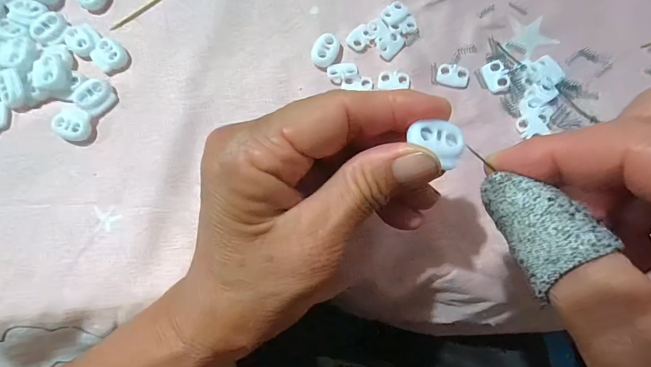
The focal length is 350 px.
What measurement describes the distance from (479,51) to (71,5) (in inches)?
10.36

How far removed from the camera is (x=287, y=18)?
0.728ft

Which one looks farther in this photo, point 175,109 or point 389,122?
point 175,109

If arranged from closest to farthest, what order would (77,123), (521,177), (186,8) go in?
(521,177), (77,123), (186,8)

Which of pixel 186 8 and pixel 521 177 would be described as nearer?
pixel 521 177

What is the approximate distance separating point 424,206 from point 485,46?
0.422 ft

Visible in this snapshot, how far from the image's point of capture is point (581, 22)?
21.6 cm

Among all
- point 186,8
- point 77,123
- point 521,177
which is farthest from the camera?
point 186,8

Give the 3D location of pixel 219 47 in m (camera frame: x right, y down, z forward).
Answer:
(-0.066, -0.086, 0.218)

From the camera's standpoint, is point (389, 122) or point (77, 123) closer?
point (389, 122)

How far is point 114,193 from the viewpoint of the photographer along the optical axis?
200mm

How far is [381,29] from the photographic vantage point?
0.22 m

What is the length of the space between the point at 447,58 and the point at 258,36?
119 millimetres

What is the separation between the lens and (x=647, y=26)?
213 millimetres

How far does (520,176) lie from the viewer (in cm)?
11.4

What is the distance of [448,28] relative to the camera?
0.715ft

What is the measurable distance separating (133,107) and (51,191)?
6.6 centimetres

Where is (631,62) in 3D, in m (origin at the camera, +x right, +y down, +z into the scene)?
(0.183, -0.072, 0.208)

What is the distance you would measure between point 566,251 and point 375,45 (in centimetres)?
16.2

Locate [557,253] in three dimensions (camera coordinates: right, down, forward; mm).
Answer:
(65, 20, 98)

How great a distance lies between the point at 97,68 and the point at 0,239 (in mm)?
113

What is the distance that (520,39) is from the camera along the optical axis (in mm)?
216

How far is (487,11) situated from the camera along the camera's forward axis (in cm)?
22.0
